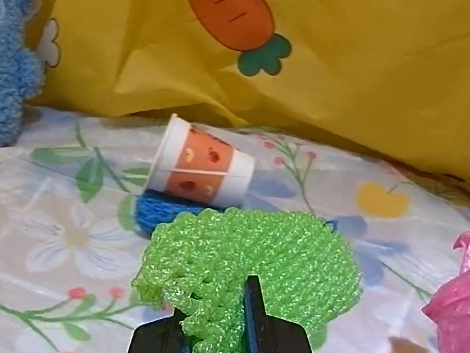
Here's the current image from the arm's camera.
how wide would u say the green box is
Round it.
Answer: I don't see a green box.
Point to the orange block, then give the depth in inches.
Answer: No orange block in view, so I can't say.
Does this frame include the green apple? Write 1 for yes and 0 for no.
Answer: 0
